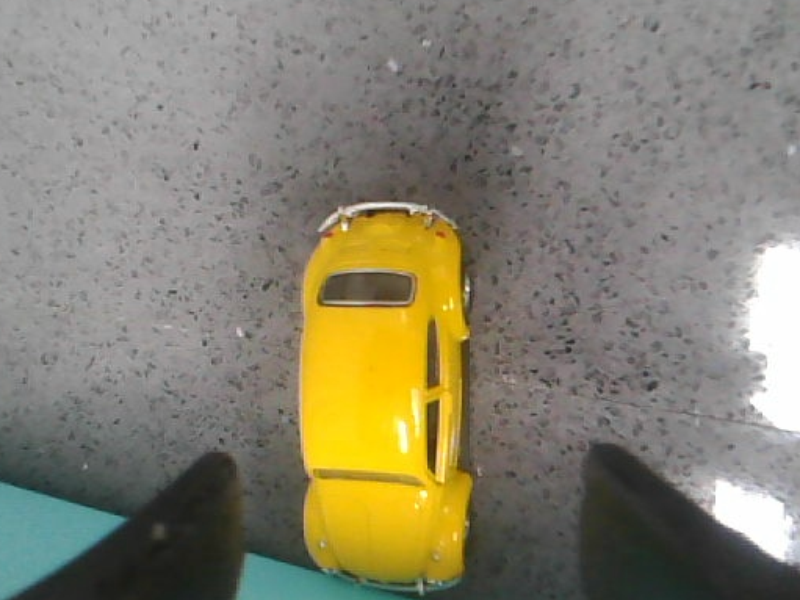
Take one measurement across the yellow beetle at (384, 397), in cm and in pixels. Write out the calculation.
Real size ≈ 4.5 cm
Edges: (301, 399), (461, 396)
Size in the image = sqrt((461 - 301)^2 + (399 - 396)^2) = 160 px
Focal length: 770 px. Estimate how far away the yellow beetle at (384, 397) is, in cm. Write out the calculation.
Depth = focal length * real size / size in the image = 770 * 4.5 / 160 = 21.7 cm
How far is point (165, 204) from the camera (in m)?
0.250
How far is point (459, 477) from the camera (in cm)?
22.2
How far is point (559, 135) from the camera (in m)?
0.216
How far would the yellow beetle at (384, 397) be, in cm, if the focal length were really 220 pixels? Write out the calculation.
Depth = focal length * real size / size in the image = 220 * 4.5 / 160 = 6.2 cm
